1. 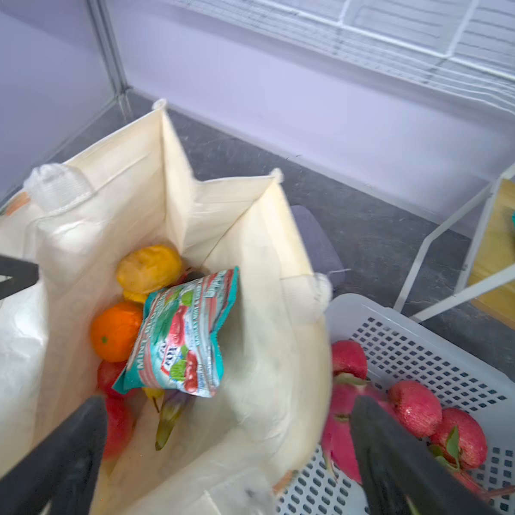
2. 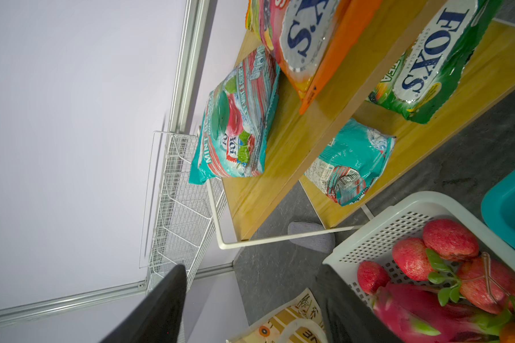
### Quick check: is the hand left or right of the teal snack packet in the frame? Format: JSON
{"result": "left"}

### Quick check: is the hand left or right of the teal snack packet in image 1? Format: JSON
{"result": "right"}

